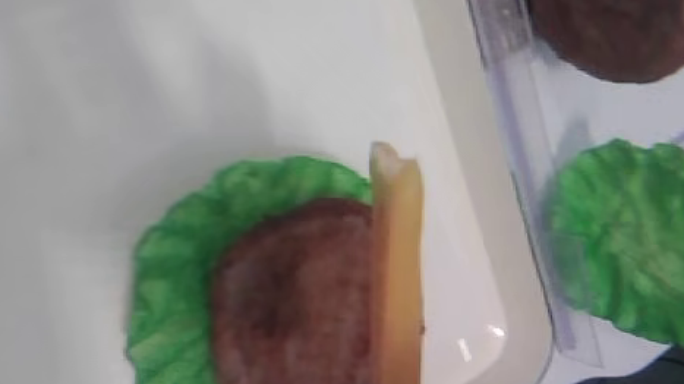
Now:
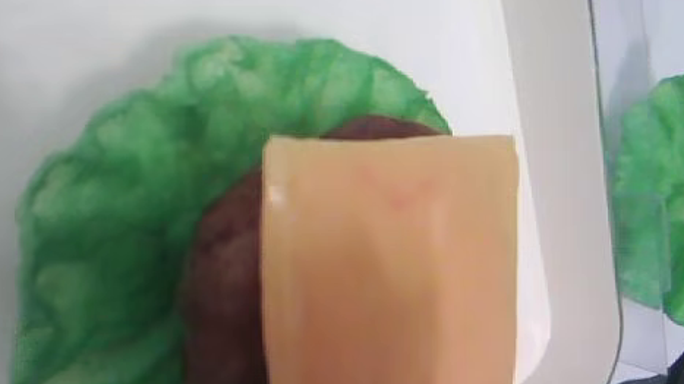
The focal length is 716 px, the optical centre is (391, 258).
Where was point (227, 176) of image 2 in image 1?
[239, 232]
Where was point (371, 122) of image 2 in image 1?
[321, 205]
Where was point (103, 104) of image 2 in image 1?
[180, 195]
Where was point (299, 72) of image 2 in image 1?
[283, 176]
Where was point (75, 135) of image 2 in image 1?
[161, 215]
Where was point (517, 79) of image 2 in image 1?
[459, 157]
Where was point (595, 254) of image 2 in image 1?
[527, 276]
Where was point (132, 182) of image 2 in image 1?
[189, 238]
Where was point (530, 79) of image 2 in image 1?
[467, 157]
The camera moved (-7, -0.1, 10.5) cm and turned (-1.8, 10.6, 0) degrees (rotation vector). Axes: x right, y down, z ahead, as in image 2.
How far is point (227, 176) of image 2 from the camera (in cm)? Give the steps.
Match in image 1: (239, 232)
Lens distortion: small
Without the rotation = (239, 232) rotated by (1.8, -10.6, 0) degrees = (93, 207)
Shift in x = 93 - 227 = -134 px
Pixels from centre = 93 - 391 = -298 px
Depth = (focal length × move right - pixels from centre × move ahead) / shift = (716 × (-7) - (-298) × 10.5) / (-134) = (-5012 - (-3129)) / (-134) = -1883 / (-134) = 14.1 cm
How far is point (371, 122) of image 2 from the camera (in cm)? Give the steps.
Match in image 1: (321, 205)
Lens distortion: small
Without the rotation = (321, 205) rotated by (1.8, -10.6, 0) degrees = (183, 180)
Shift in x = 183 - 371 = -188 px
Pixels from centre = 183 - 391 = -208 px
Depth = (focal length × move right - pixels from centre × move ahead) / shift = (716 × (-7) - (-208) × 10.5) / (-188) = (-5012 - (-2184)) / (-188) = -2828 / (-188) = 15.0 cm
